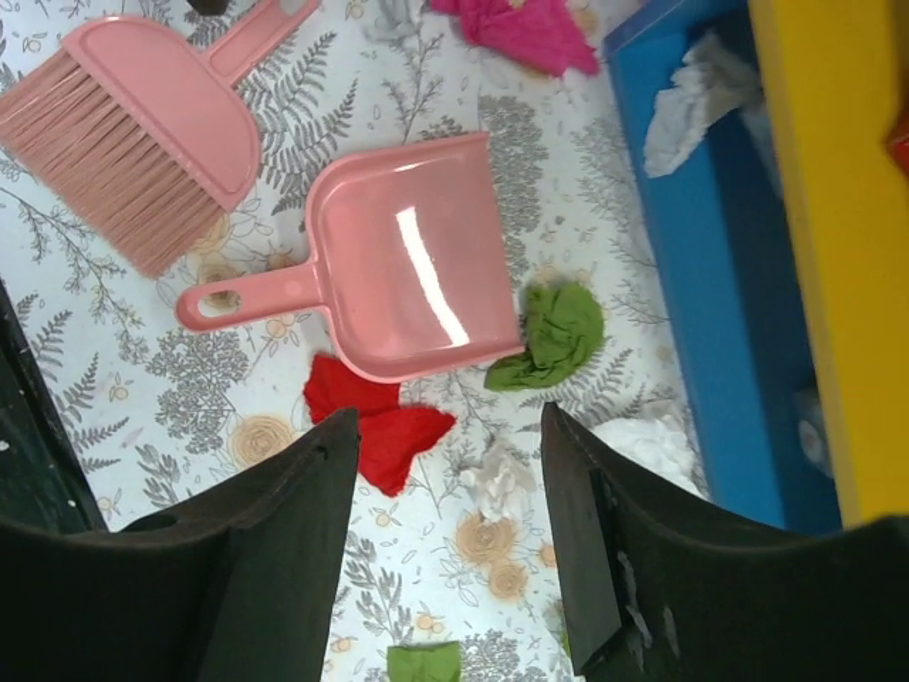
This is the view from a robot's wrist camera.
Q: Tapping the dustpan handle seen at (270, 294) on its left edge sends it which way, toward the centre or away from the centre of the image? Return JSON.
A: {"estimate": "toward the centre"}
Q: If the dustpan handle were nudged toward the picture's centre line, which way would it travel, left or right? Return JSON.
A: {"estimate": "right"}
